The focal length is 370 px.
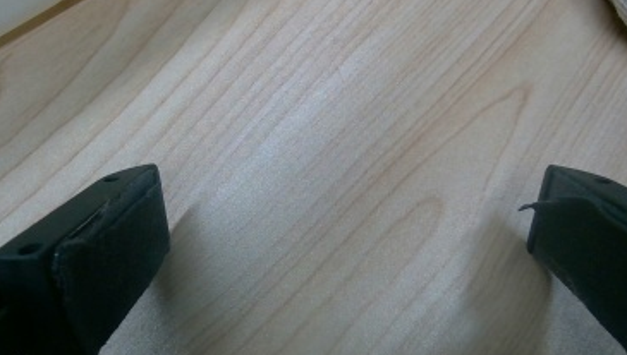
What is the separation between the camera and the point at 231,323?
8.9 centimetres

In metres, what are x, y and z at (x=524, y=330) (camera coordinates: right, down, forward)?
(0.050, 0.036, 0.086)

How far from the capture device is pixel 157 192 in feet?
0.27

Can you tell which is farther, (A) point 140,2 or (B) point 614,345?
(A) point 140,2

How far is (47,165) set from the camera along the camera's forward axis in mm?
106

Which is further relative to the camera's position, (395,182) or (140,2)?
(140,2)

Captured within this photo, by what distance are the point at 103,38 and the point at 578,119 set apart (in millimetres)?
152

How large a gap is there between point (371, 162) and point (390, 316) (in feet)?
0.14

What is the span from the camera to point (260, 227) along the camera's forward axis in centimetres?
9.8

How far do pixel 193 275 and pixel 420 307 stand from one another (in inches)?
2.23

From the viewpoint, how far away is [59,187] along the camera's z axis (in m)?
0.10

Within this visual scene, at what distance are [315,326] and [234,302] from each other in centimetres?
2.0

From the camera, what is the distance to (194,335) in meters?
0.09

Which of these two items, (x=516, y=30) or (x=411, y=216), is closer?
(x=411, y=216)

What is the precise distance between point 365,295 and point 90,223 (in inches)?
2.41

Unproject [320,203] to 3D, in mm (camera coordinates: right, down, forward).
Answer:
(2, 7, 100)

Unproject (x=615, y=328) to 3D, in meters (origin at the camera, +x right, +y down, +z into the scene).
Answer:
(0.053, 0.027, 0.064)

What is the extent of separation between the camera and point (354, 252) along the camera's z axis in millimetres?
95

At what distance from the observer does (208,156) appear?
0.348ft

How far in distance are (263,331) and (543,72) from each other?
11.3 cm

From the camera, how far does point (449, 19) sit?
126 mm
